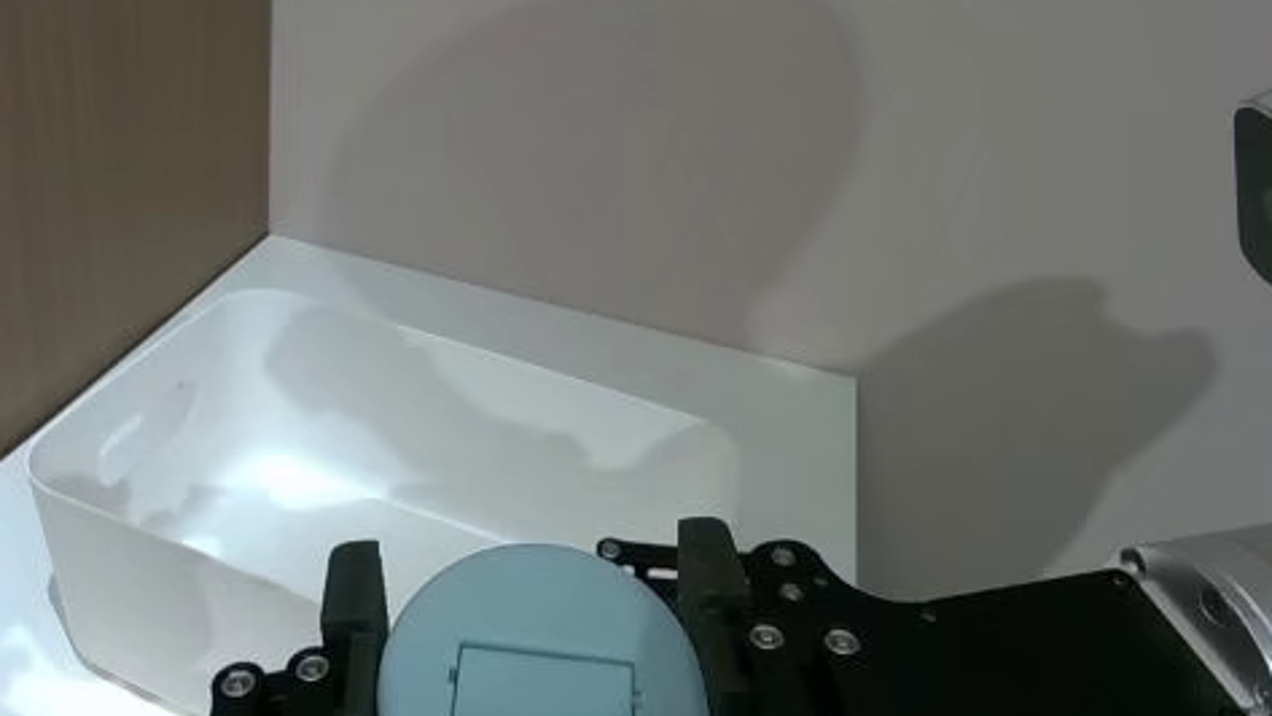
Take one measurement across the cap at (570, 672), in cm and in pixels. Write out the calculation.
Actual size ≈ 5.0 cm
Edges: (377, 690), (696, 661)
Size in pixels = √((696 − 377)² + (690 − 661)²) = 320 px
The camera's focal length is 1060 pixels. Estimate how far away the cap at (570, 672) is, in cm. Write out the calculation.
Distance = focal length × actual size ÷ size in pixels = 1060 × 5.0 ÷ 320 = 16.6 cm
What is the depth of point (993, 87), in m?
0.678
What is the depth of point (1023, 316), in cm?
73.0
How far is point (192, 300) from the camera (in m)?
0.799
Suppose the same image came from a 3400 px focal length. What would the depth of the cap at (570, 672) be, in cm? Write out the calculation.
Distance = focal length × actual size ÷ size in pixels = 3400 × 5.0 ÷ 320 = 53.1 cm
